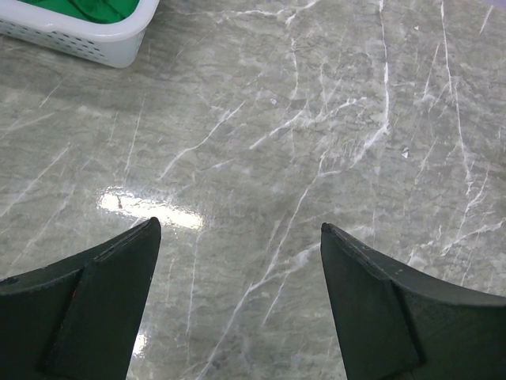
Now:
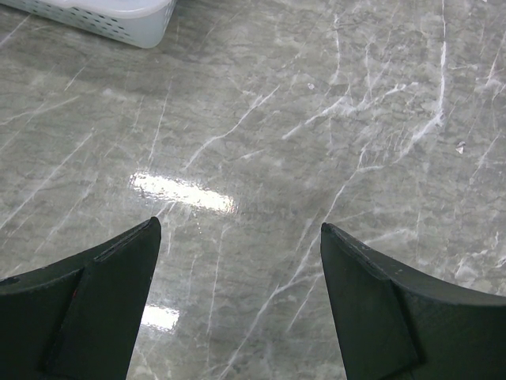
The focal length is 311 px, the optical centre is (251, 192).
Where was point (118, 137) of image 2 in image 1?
[94, 151]
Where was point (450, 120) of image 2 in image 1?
[395, 129]
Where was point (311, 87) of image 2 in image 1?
[274, 102]
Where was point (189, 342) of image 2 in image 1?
[169, 343]
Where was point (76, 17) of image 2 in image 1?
[52, 39]
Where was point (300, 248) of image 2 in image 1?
[270, 247]
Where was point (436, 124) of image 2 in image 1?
[384, 133]
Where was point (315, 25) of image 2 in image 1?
[275, 48]
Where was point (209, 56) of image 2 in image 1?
[180, 75]
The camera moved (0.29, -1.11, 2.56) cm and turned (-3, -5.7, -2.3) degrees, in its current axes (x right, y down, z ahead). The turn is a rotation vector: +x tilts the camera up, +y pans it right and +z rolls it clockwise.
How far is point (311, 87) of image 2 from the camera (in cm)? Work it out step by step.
Same point in image 1: (274, 102)
Lens distortion: small
Corrected for the turn = (274, 102) rotated by (3, 5.7, 2.3) degrees = (310, 84)
Shift in y = 84 - 87 = -3 px, too small to triangulate
Depth by eye: about 32.5 cm
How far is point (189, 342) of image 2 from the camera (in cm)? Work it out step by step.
Same point in image 1: (169, 343)
Lens distortion: small
Corrected for the turn = (169, 343) rotated by (3, 5.7, 2.3) degrees = (197, 318)
Shift in y = 318 - 342 = -24 px
Pixels from centre = 318 - 192 = 126 px
Depth = (focal length * move down - pixels from centre * move ahead) / shift = (311 * (-1.11) - 126 * 2.56) / (-24) = (-345.21 - 322.56) / (-24) = -667.77 / (-24) = 27.8 cm
